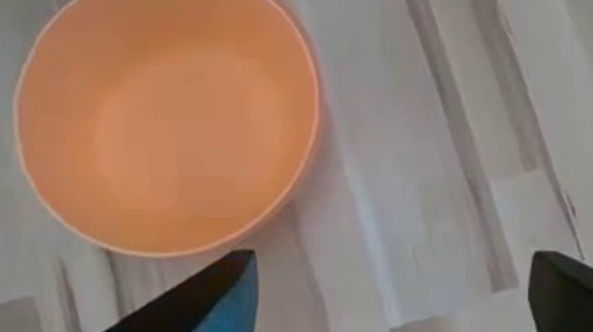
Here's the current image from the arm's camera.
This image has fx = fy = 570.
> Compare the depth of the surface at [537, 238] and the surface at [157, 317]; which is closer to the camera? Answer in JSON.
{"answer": "surface at [157, 317]"}
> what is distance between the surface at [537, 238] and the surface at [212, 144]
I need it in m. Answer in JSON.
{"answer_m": 0.220}
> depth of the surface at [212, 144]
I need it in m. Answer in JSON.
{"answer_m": 0.385}
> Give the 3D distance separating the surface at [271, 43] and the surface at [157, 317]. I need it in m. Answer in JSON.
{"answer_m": 0.301}
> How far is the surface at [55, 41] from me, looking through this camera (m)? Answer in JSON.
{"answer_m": 0.344}
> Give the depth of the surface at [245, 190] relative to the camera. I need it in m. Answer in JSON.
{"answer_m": 0.376}
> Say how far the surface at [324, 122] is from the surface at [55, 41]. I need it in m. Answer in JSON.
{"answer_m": 0.168}
